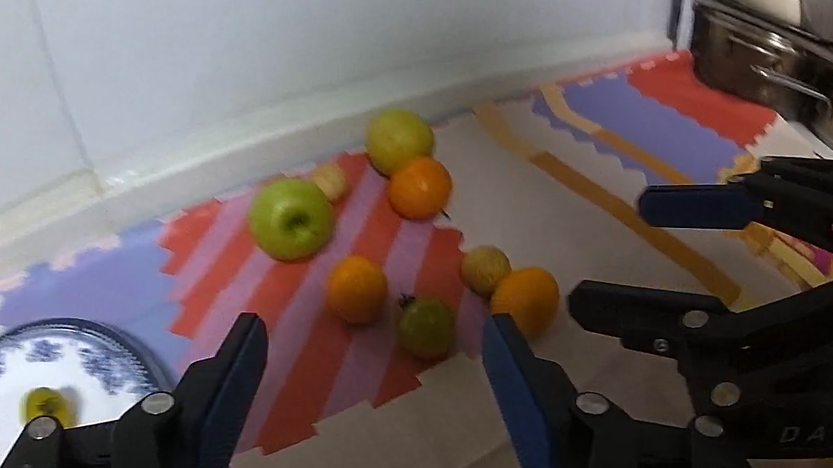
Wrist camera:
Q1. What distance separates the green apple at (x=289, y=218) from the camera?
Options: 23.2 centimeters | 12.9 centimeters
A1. 23.2 centimeters

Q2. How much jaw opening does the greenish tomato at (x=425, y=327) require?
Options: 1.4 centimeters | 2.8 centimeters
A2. 2.8 centimeters

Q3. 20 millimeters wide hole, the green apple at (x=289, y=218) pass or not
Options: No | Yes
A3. No

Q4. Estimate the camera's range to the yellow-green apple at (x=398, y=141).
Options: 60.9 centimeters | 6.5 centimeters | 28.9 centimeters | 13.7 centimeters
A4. 28.9 centimeters

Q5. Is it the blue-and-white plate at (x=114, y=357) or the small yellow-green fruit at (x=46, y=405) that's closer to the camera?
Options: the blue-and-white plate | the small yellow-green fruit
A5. the small yellow-green fruit

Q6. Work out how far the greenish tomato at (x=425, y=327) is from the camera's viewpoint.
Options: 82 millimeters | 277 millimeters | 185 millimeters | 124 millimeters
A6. 185 millimeters

